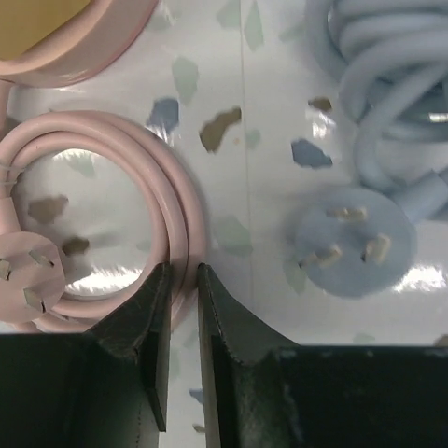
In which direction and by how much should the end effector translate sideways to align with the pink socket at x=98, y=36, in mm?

Something like 27 millimetres left.

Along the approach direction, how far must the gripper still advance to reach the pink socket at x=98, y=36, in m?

0.039 metres in the pointing direction.

